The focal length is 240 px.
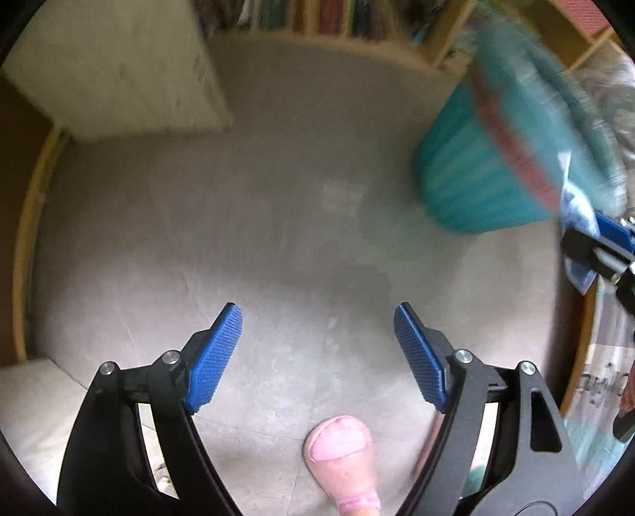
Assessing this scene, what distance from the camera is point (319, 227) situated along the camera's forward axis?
1.113 feet

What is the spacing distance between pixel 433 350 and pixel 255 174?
33.3cm

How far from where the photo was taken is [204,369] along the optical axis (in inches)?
2.91

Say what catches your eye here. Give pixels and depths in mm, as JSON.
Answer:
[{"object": "floor", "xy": [277, 198], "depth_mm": 340}]

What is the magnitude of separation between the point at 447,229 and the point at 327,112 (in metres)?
0.276

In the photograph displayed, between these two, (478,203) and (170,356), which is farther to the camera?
(478,203)

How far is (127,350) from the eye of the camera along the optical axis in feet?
0.953

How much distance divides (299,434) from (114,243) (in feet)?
1.420

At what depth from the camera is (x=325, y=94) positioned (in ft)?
1.217

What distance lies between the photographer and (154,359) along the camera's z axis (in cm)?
29.7

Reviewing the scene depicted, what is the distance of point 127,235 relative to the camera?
0.313 m

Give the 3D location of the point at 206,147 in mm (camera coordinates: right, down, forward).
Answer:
(-180, -167, 342)

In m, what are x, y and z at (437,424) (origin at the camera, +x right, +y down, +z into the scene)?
(0.211, 0.308, 0.311)

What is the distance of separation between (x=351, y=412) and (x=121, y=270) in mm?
430

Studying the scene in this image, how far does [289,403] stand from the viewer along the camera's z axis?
0.997 feet

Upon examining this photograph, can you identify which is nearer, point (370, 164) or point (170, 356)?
point (170, 356)

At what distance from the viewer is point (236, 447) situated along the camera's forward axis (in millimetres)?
286
